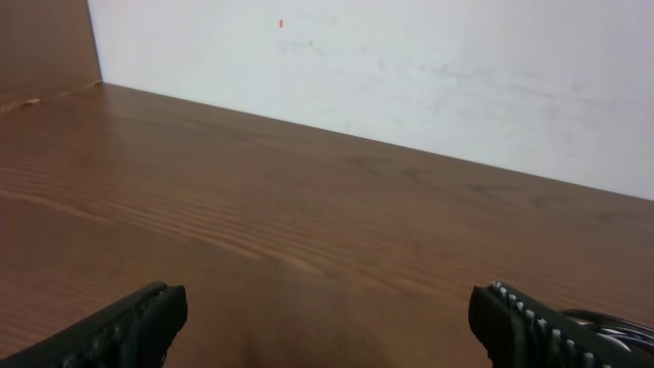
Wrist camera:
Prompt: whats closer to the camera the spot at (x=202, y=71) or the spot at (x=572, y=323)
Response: the spot at (x=572, y=323)

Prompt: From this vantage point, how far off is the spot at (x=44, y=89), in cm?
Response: ~54.1 cm

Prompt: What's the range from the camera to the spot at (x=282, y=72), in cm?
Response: ~58.3 cm

